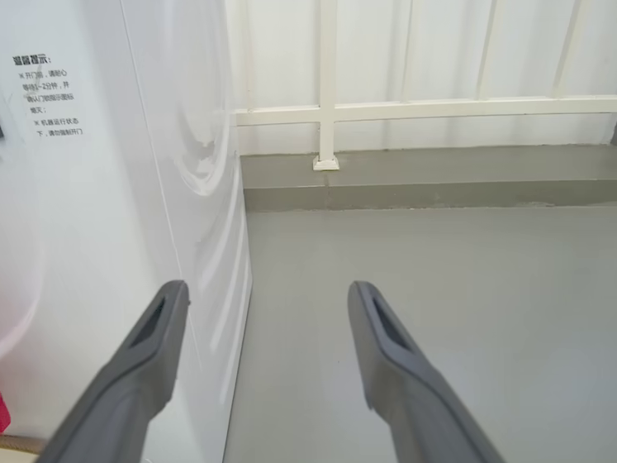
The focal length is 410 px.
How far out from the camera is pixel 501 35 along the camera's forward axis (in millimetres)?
1147

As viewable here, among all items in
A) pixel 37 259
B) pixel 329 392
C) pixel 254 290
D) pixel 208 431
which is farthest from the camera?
pixel 254 290

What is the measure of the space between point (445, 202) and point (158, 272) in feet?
3.214

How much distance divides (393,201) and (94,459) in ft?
3.690

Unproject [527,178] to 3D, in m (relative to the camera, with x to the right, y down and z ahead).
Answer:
(0.558, -0.133, 1.131)

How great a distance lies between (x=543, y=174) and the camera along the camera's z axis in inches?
45.51

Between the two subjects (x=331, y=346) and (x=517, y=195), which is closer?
(x=331, y=346)

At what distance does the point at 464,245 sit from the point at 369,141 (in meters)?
0.483

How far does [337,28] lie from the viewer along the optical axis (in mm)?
1134

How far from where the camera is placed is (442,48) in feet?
3.819

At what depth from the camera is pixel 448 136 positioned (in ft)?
4.343

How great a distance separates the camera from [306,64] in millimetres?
1169

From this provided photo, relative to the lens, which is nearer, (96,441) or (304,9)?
(96,441)

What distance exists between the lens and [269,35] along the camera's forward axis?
113.5 centimetres

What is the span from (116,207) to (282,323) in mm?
541

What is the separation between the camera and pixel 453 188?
1132 mm

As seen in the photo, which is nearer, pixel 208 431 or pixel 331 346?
pixel 208 431

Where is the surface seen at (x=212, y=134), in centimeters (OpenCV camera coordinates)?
(-12.0, -12.0, 49.9)

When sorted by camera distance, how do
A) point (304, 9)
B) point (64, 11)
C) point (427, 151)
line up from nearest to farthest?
point (64, 11) < point (304, 9) < point (427, 151)

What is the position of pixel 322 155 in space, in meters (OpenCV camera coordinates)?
(0.035, -0.221, 1.220)

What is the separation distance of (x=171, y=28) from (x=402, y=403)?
0.363m

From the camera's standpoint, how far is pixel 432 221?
43.10 inches

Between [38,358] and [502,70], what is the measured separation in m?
1.272
